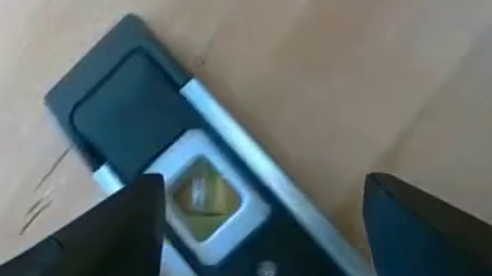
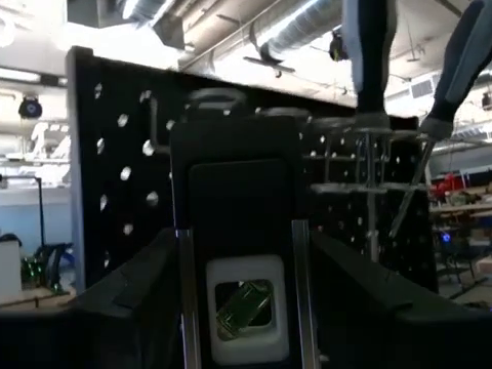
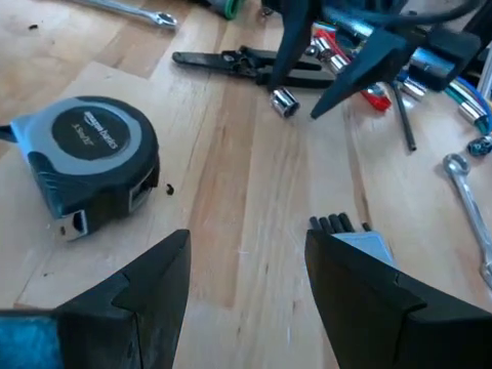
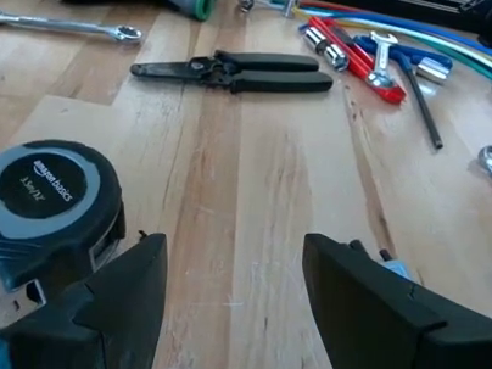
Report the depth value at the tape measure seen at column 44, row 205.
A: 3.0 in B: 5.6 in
B
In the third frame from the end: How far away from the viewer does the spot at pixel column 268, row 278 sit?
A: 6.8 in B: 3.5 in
B
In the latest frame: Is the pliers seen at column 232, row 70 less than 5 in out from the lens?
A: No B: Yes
A
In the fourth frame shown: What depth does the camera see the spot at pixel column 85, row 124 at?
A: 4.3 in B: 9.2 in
B
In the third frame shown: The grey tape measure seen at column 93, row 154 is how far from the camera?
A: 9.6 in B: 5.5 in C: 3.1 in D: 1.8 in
B
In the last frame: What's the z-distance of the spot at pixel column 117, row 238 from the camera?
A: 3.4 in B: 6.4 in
B
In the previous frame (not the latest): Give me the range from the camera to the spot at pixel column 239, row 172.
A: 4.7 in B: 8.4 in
B
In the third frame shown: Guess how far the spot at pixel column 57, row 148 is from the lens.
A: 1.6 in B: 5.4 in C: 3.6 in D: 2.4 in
B
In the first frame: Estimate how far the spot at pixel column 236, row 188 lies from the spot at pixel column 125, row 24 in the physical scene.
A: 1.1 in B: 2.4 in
B
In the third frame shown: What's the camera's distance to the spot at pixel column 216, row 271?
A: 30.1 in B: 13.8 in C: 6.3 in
C
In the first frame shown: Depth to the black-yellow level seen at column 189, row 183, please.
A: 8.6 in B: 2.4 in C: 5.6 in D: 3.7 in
C
